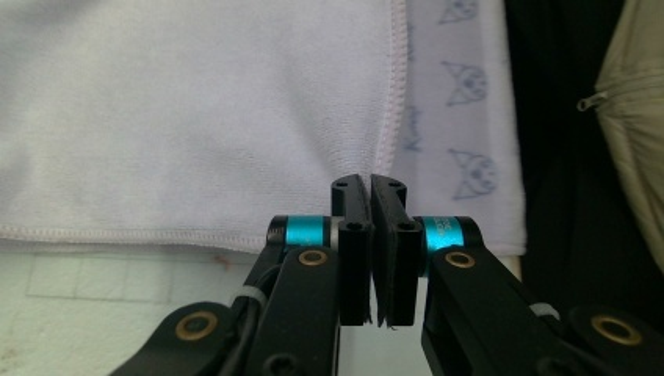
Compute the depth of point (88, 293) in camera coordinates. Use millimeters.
166 mm.
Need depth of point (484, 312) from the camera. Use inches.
2.3 in.
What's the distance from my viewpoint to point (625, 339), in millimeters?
54 mm.
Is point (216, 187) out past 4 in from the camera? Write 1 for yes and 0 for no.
1
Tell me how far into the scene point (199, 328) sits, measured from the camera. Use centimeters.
5.5 cm.
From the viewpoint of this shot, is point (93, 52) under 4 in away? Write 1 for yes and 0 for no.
0
